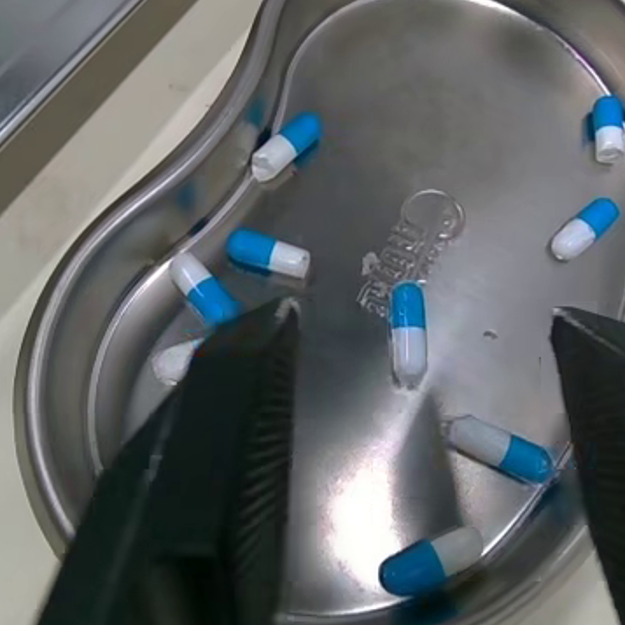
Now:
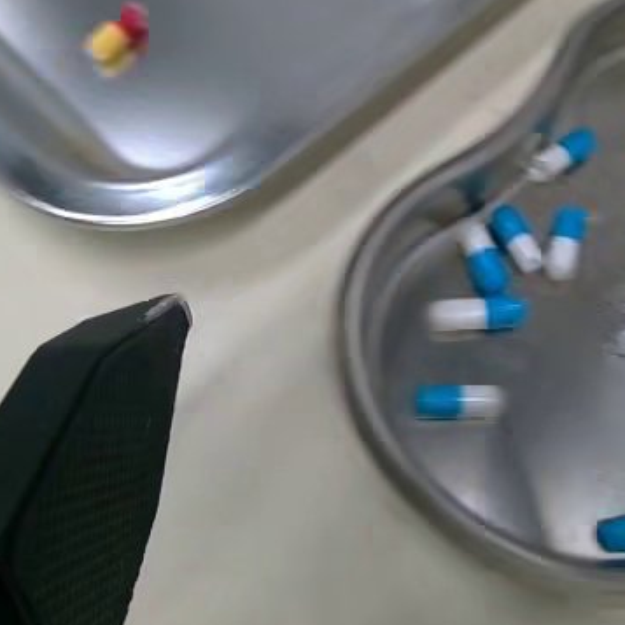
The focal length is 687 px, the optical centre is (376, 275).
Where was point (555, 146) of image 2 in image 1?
[277, 135]
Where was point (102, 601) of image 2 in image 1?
on the gripper
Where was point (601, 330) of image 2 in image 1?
[363, 343]
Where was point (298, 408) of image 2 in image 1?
[15, 519]
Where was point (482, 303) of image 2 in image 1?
hidden
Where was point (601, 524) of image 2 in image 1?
[383, 567]
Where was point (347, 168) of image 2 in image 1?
[35, 204]
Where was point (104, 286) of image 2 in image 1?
out of view
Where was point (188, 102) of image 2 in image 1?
out of view
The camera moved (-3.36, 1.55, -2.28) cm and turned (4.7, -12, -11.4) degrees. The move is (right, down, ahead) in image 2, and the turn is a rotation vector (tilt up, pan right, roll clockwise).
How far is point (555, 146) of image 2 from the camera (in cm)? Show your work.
In image 1: (277, 135)
Lens distortion: small
With the camera's turn undone = (277, 135) rotated by (-4.7, 12, 11.4) degrees = (445, 191)
Disparity in x = 445 - 555 = -110 px
Pixels from centre = 445 - 376 = 69 px
Depth = (focal length × move right - pixels from centre × move ahead) / disparity = (687 × (-3.36) - 69 × (-2.28)) / (-110) = (-2308.32 - (-157.32)) / (-110) = -2151 / (-110) = 19.6 cm
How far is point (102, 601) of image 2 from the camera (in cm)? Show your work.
In image 1: it moves with the camera, so can't triangulate
Depth by eye ≈ 6.8 cm
